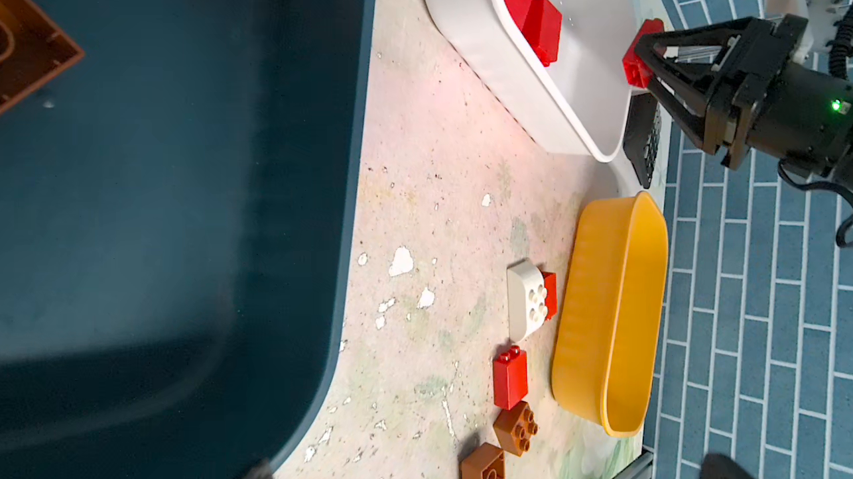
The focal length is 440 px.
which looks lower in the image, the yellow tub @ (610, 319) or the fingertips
the fingertips
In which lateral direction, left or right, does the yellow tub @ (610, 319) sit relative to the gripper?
right
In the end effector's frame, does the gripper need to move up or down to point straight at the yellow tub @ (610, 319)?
down
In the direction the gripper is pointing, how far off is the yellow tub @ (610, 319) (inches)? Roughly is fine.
about 11in
